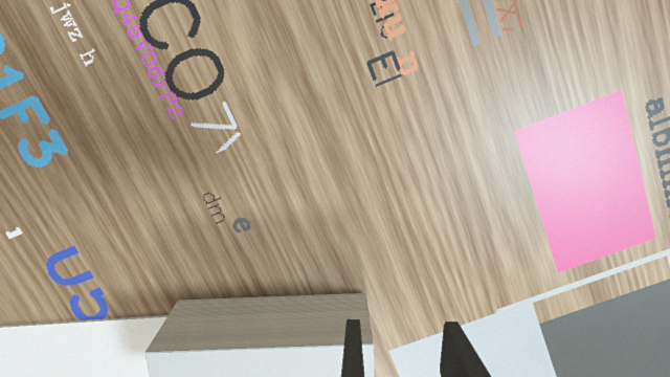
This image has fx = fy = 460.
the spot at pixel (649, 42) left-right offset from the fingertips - 5.3 inches right
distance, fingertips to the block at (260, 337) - 4.6 inches
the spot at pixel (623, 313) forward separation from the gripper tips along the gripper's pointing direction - 5.2 inches
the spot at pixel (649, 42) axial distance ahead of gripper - 5.2 inches
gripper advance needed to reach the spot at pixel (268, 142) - 5.1 inches
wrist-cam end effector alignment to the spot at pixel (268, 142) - 2.1 inches left and 1.3 inches up
